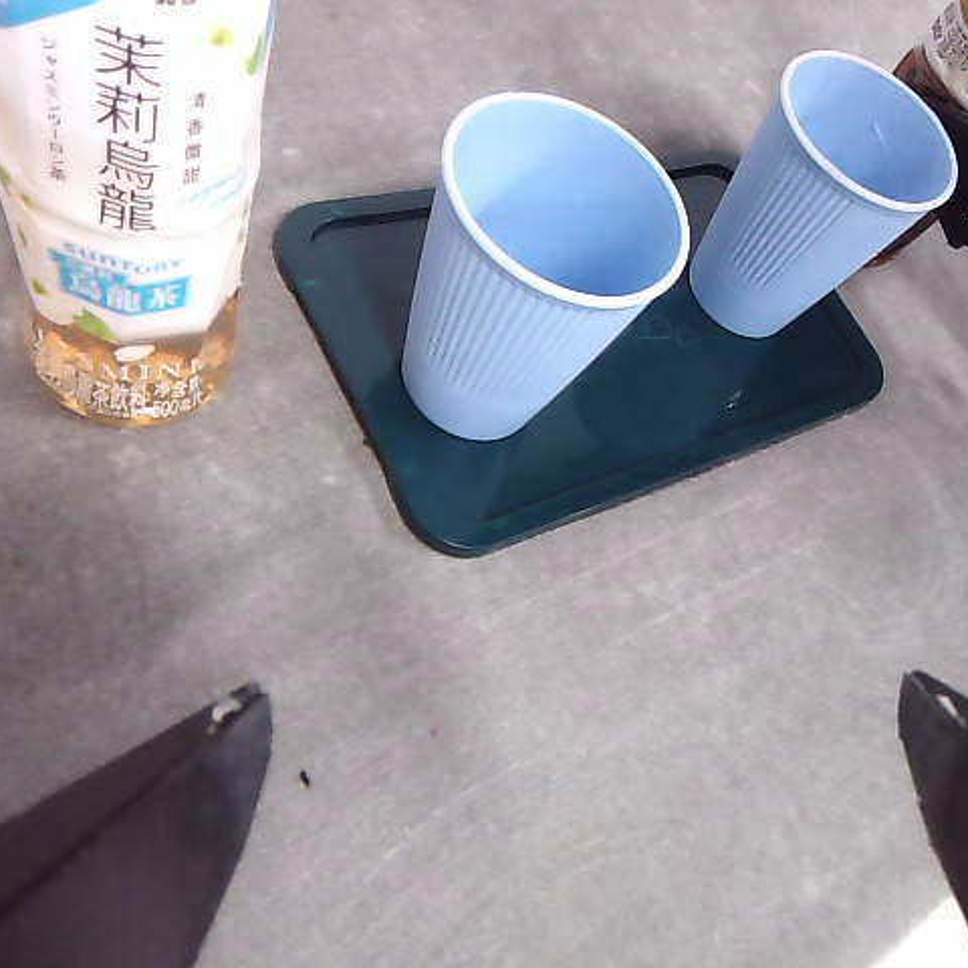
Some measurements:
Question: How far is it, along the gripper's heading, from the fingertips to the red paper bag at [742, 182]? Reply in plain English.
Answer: There isn't a red paper bag in this view.

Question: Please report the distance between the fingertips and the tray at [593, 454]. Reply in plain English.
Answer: Approximately 262 mm.

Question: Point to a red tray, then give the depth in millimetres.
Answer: I can't find the red tray in this picture.

